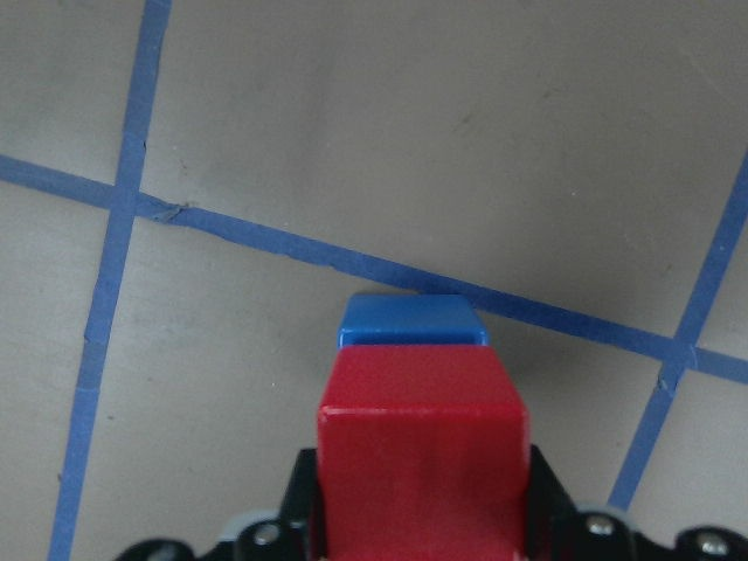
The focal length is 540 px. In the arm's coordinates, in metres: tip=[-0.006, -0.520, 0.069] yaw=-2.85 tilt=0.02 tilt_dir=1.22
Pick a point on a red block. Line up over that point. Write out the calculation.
Red block: pixel (421, 457)
Going straight down, the gripper lands at: (416, 476)
Gap right in the image ≈ -0.001 m
Gap up in the image ≈ 0.019 m
Image right, in the arm's axes = (cos(yaw), sin(yaw)) = (cos(-2.85), sin(-2.85)) = (-0.958, -0.287)
Image up, in the arm's axes = (-sin(yaw), cos(yaw)) = (0.287, -0.958)
Move = gap right · image right + gap up · image up = -0.001 · (-0.958, -0.287) + 0.019 · (0.287, -0.958) = (0.006, -0.018) m
Target = tip + move = (-0.006, -0.520) + (0.006, -0.018) = (0.000, -0.538) m
Distance to move = √(0.006² + (-0.018)²) = 0.019 m
Lined up before moving (within 0.02 m)? 0.019 < 0.02, so yes
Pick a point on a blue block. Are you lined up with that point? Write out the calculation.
Blue block: pixel (410, 321)
Going straight down, the gripper lands at: (416, 476)
Gap right in the image ≈ -0.001 m
Gap up in the image ≈ 0.040 m
Image right, in the arm's axes = (cos(yaw), sin(yaw)) = (cos(-2.85), sin(-2.85)) = (-0.958, -0.287)
Image up, in the arm's axes = (-sin(yaw), cos(yaw)) = (0.287, -0.958)
Move = gap right · image right + gap up · image up = -0.001 · (-0.958, -0.287) + 0.040 · (0.287, -0.958) = (0.012, -0.038) m
Target = tip + move = (-0.006, -0.520) + (0.012, -0.038) = (0.006, -0.558) m
Distance to move = √(0.012² + (-0.038)²) = 0.040 m
Lined up (within 0.02 m)? 0.040 ≥ 0.02, so no
